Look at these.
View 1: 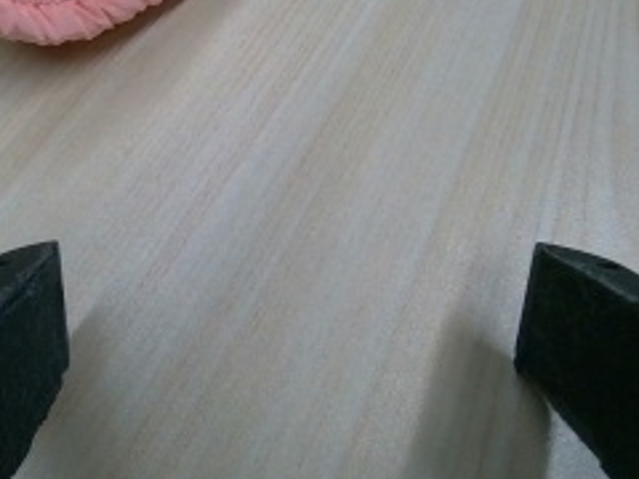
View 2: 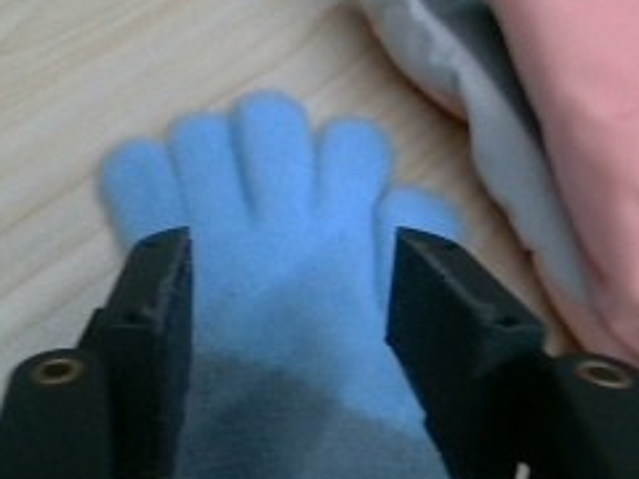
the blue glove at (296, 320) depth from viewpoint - 12.0 cm
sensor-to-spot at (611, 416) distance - 6.4 cm
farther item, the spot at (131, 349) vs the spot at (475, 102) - the spot at (475, 102)
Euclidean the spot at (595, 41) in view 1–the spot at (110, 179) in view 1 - 12.3 cm
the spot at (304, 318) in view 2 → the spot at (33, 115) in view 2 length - 9.4 cm
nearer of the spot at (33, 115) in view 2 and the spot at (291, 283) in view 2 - the spot at (291, 283) in view 2
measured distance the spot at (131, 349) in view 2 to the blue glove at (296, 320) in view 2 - 5.4 cm
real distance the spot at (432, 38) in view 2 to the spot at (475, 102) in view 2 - 1.9 cm
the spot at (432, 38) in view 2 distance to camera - 14.4 cm
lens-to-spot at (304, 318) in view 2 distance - 12.0 cm
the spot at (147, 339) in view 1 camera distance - 10.3 cm
